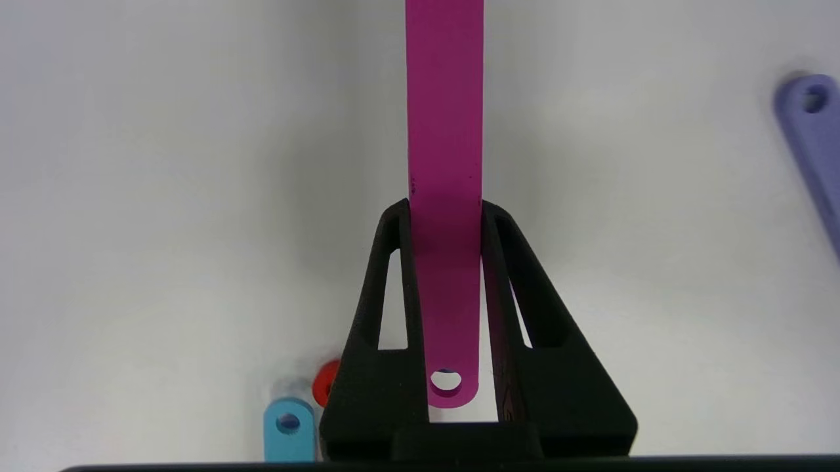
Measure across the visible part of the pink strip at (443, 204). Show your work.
Physical size ≈ 2.0 cm
Edge pixels: (409, 204), (482, 204)
Size in pixels = 482 − 409 = 73 px
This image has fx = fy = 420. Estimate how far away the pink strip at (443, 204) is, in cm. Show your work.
Distance from the camera = focal length × physical size ÷ size in pixels = 420 × 2.0 ÷ 73 = 11.5 cm
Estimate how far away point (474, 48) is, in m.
0.106
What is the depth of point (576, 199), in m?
0.165
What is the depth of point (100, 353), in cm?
17.5
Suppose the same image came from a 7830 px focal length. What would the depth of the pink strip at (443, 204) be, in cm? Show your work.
Distance from the camera = focal length × physical size ÷ size in pixels = 7830 × 2.0 ÷ 73 = 214.5 cm
